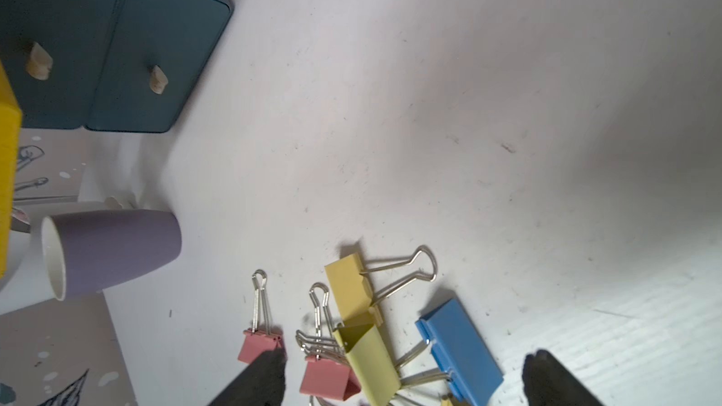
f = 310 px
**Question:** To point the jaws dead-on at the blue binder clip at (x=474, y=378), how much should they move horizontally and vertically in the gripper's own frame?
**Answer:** Right: 0.039 metres; down: 0.071 metres

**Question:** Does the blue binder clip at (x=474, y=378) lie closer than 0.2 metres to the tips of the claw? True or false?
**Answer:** True

